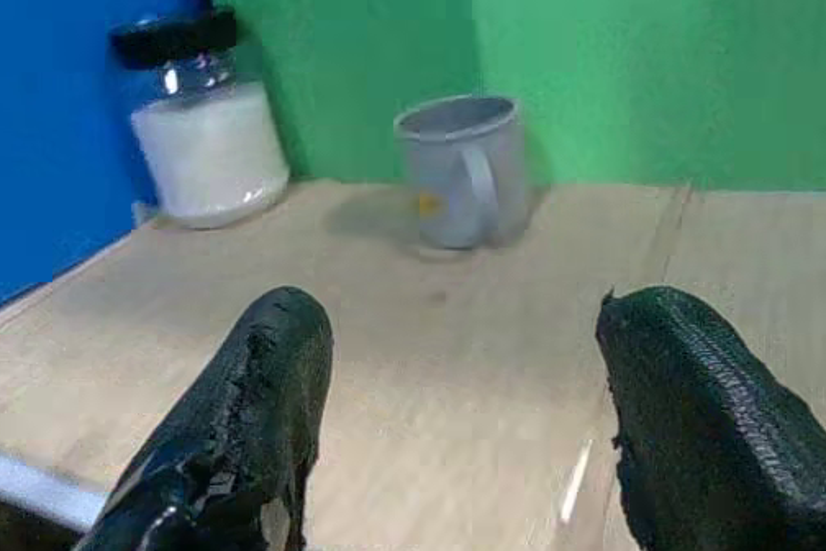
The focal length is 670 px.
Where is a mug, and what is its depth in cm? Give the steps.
Position in the image: (464, 168)
Edge pixels: (408, 183), (525, 159)
Size in the image = sqrt((525 - 408)**2 + (183 - 159)**2) = 119 px
Real size ~ 7.8 cm
Depth = focal length * real size / size in the image = 670 * 7.8 / 119 = 43.9 cm
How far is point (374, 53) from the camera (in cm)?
52.3
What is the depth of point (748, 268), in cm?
36.8
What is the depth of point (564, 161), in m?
0.494
